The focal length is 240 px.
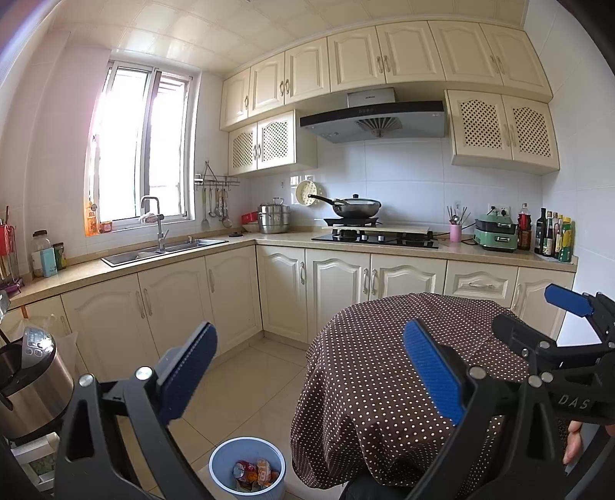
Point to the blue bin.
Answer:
(248, 467)

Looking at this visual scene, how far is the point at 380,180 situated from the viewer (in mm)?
1641

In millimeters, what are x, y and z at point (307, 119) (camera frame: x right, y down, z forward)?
(-15, -867, 1325)

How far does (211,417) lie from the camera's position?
936 mm

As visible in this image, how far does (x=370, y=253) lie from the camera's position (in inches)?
47.94

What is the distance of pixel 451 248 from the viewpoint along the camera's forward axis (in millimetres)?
1106

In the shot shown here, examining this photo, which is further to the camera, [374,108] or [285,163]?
[285,163]

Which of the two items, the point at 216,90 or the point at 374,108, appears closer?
the point at 374,108

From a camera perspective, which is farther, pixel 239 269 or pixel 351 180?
pixel 351 180

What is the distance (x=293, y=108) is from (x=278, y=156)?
0.400 metres

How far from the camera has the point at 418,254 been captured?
108.5cm

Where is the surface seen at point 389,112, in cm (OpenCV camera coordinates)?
(43.4, -78.4, 106.8)

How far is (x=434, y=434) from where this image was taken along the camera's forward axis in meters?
0.221

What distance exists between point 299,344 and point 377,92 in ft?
5.789

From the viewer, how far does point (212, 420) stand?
3.013 ft

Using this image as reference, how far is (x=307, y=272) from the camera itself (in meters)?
1.449

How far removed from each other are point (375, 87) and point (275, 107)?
747mm

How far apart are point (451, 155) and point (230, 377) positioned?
2.038 metres
